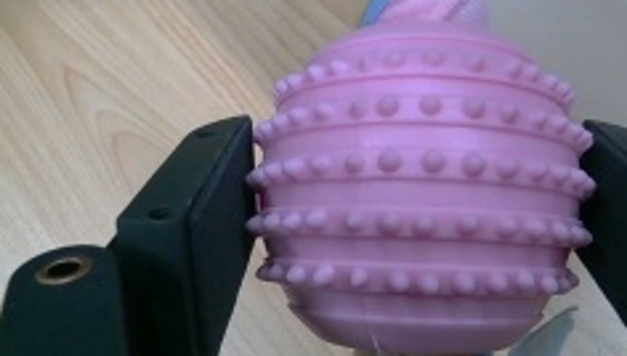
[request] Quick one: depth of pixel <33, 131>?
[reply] 0.271 m
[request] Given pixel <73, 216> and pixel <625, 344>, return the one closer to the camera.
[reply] pixel <625, 344>
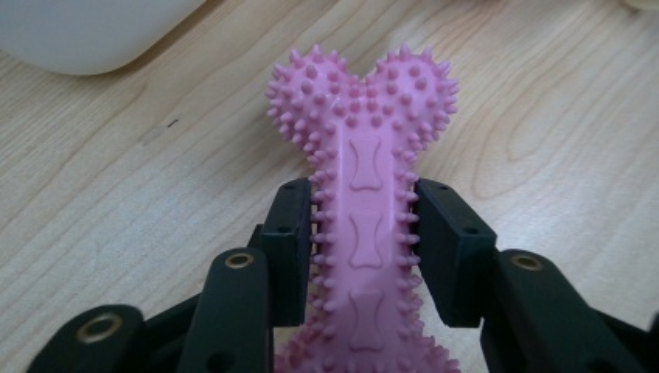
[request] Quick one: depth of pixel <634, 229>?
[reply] 0.128 m
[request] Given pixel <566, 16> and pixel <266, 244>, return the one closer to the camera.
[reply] pixel <266, 244>
